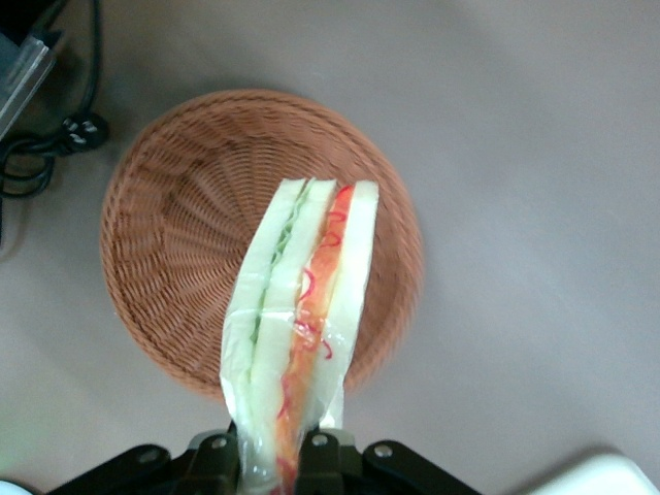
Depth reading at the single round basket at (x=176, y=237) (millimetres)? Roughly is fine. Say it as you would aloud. Four hundred six millimetres
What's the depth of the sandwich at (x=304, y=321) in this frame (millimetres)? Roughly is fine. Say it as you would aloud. One hundred thirty-eight millimetres
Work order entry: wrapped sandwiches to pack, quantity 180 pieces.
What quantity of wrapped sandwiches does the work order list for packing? The work order lists 180 pieces.
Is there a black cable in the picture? Yes, there is a black cable in the upper left.
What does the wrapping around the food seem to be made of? Clear plastic film
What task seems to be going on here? A gripper seems to be moving a wrapped sandwich into or out of a round basket.
